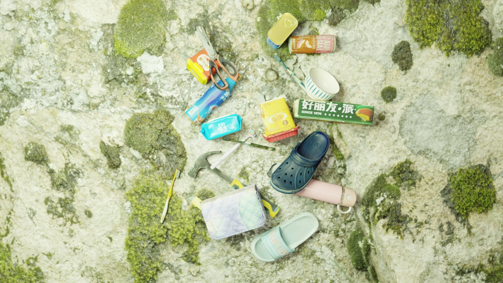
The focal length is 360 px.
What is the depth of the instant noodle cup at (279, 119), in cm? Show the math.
Edge pixels: (271, 99), (283, 138)
Real size across the line of sight ≈ 13.0 cm
Apparent size = √((283 − 271)² + (138 − 99)²) = 41 px
Depth = focal length × real size / apparent size = 360 × 13.0 / 41 = 114.1 cm
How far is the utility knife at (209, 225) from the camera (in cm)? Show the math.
Edge pixels: (192, 195), (216, 232)
Real size across the line of sight ≈ 14.8 cm
Apparent size = √((216 − 192)² + (232 − 195)²) = 44 px
Depth = focal length × real size / apparent size = 360 × 14.8 / 44 = 121.1 cm
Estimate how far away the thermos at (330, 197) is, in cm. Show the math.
Edge pixels: (307, 185), (354, 204)
Real size across the line of sight ≈ 17.0 cm
Apparent size = √((354 − 307)² + (204 − 185)²) = 51 px
Depth = focal length × real size / apparent size = 360 × 17.0 / 51 = 120.0 cm
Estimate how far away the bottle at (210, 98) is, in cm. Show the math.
Edge pixels: (190, 120), (232, 79)
Real size across the line of sight ≈ 19.0 cm
Apparent size = √((232 − 190)² + (120 − 79)²) = 59 px
Depth = focal length × real size / apparent size = 360 × 19.0 / 59 = 115.9 cm
